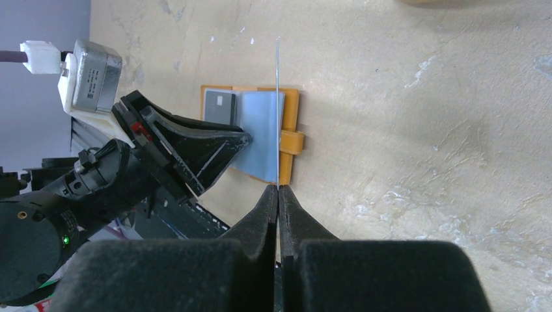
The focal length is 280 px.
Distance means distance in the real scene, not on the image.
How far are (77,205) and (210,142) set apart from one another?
12.0 cm

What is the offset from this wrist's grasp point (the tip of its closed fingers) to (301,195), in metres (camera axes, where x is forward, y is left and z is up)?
(0.147, -0.023, -0.022)

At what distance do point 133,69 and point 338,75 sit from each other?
39.3 cm

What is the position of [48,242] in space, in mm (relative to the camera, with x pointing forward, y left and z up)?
(169, 141, -50)

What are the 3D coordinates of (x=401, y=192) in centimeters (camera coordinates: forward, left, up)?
(23.6, -10.1, -2.7)

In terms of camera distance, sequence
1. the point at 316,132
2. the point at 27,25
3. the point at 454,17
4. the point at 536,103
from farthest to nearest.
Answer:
the point at 27,25
the point at 316,132
the point at 454,17
the point at 536,103

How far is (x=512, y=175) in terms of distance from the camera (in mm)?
190

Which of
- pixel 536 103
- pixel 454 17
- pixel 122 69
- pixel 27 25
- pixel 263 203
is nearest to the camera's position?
pixel 263 203

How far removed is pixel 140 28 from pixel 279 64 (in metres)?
0.306

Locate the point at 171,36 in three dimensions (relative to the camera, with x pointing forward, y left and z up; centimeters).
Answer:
(41.4, 16.2, 18.3)

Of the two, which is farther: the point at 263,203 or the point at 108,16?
the point at 108,16

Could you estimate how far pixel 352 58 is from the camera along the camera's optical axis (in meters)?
0.251

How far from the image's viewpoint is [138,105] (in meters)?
0.247

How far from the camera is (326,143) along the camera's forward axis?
0.900 ft

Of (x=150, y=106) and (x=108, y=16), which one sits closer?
(x=150, y=106)

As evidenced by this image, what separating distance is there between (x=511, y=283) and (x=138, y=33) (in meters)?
0.572

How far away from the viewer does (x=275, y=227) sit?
0.295 ft

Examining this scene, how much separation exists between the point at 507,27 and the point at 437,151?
9.2 centimetres

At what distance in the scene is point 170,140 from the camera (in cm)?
24.6

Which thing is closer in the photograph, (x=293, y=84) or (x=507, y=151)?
(x=507, y=151)

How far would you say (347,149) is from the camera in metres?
0.262

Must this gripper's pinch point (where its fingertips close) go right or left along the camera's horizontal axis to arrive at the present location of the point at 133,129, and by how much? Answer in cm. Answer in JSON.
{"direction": "left", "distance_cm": 11.5}

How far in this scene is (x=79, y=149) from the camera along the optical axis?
0.668 m

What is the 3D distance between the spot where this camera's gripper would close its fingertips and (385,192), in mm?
132

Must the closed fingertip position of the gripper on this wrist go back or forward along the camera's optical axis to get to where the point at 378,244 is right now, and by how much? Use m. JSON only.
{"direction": "back", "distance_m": 0.115}

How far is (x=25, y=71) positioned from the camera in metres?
0.586

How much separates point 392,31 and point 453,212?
0.496 feet
